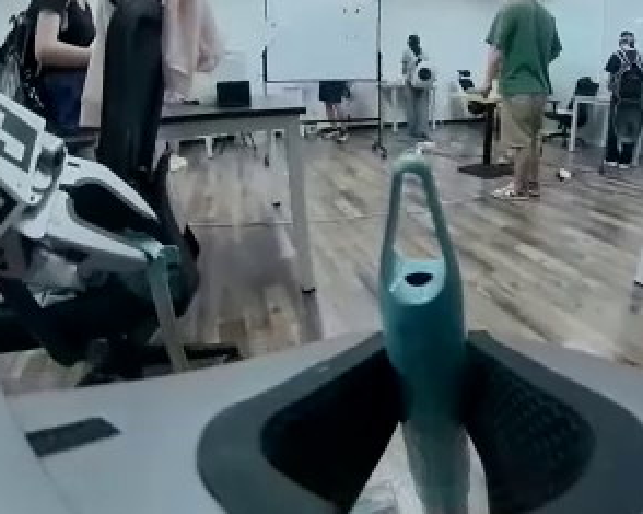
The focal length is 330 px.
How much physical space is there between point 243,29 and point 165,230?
441.4 centimetres

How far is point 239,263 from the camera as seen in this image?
175.7 cm

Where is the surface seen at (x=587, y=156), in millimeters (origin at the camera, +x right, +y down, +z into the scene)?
(3033, -1061, 2857)

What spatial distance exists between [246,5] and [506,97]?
3936 mm

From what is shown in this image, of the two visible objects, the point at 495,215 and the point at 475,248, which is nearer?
the point at 475,248

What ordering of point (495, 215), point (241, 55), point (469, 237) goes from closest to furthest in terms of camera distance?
point (241, 55), point (469, 237), point (495, 215)

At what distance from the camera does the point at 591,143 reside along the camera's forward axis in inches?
135.15

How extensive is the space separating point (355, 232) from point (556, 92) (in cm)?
445.4

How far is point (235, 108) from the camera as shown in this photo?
45.09 inches

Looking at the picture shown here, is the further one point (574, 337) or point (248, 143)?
point (248, 143)

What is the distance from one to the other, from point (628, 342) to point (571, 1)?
5.225 metres

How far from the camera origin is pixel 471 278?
1368 mm

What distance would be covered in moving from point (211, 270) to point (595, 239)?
204.7 centimetres

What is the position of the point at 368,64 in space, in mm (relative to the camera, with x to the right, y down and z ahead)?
(403, -2038, 3141)

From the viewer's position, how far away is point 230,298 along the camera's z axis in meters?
1.499

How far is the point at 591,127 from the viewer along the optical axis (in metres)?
3.372

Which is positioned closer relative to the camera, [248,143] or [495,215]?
[495,215]

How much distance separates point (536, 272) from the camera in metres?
1.307

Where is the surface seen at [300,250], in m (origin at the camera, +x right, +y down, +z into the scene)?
(-0.083, -0.025, 1.380)

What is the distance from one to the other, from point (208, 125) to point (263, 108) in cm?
19.4

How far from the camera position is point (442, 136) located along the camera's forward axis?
4.322 metres

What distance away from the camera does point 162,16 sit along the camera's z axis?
22.96 inches

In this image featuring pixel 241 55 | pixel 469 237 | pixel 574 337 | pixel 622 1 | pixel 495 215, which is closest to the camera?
pixel 574 337
